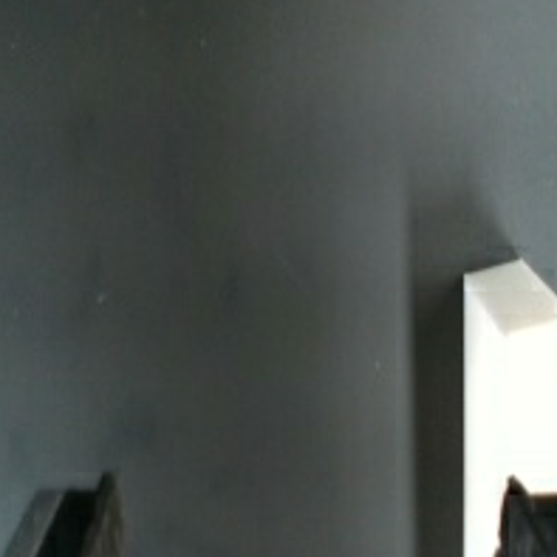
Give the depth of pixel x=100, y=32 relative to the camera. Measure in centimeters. 13.6 centimeters
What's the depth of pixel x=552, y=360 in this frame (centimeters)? 13.1 centimeters
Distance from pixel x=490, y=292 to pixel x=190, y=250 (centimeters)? 10.0 centimeters
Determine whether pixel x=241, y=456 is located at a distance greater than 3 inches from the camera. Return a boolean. true
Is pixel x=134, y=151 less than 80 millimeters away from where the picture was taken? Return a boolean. false
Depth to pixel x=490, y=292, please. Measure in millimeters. 147 millimeters
